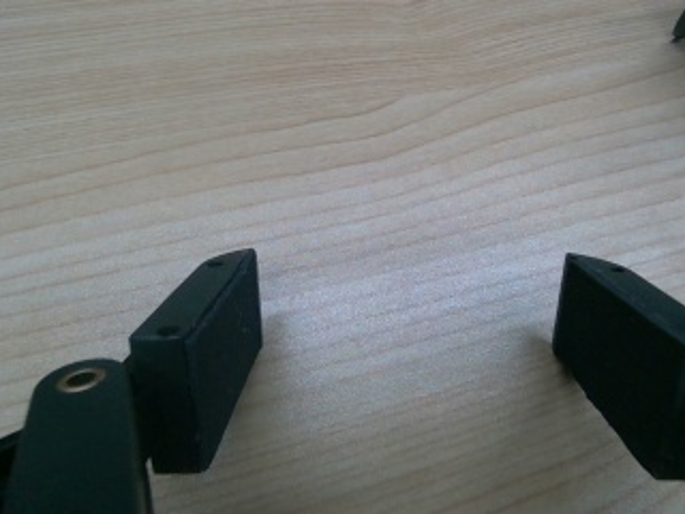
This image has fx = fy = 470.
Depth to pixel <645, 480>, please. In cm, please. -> Approximately 9.2 cm
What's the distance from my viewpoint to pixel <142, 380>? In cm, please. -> Approximately 6.7 cm
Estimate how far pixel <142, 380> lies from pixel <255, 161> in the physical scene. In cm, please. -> Approximately 8.3 cm
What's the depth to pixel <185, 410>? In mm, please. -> Approximately 67 mm
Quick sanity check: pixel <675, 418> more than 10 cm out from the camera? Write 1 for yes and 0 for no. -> 0
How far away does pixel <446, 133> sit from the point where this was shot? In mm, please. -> Approximately 139 mm
